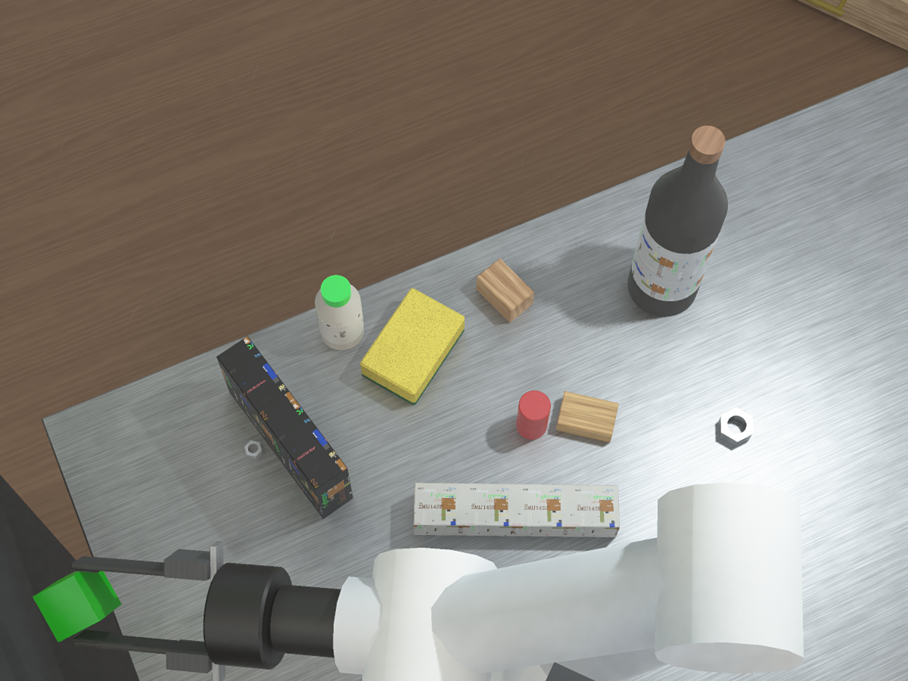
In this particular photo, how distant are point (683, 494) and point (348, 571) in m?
0.53

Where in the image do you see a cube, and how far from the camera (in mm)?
(76,602), 1227 mm

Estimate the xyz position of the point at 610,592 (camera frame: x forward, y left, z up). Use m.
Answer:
(1.045, -0.111, -0.179)

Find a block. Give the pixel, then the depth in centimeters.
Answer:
(587, 416), 151.0 centimeters

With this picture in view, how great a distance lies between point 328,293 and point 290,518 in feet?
0.76

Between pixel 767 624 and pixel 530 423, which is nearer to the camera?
pixel 767 624

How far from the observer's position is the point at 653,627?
103.2 cm

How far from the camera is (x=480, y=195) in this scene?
8.046 feet

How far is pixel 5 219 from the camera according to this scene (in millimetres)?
2429

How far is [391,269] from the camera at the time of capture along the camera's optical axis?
7.864 ft

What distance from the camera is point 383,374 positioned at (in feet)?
4.96

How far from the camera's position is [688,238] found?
1.41 metres

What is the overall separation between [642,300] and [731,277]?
0.359 feet

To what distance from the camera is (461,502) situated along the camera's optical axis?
1.46 m

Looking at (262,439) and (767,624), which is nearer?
(767,624)

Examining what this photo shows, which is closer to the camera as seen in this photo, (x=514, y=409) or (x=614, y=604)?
(x=614, y=604)

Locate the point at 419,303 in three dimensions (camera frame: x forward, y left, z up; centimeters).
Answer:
(154.4, 3.6, 3.9)

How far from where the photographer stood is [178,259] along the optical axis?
2.40m

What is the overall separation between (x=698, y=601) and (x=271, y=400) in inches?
22.61
